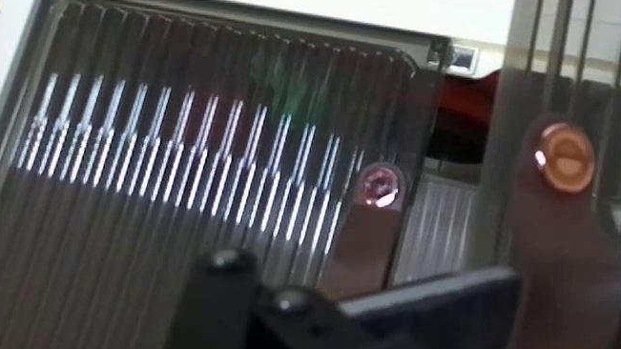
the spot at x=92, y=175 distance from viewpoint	31.5 centimeters
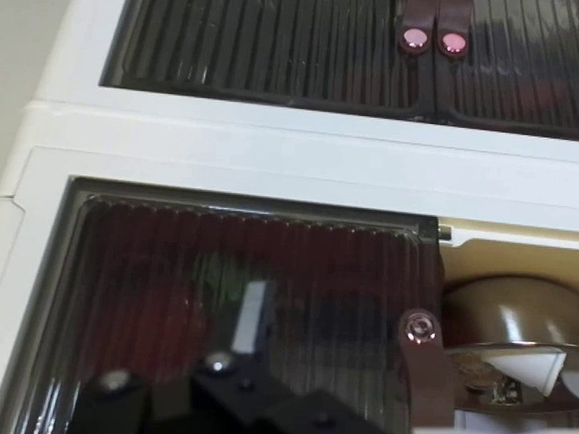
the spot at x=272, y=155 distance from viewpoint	31.9 centimeters
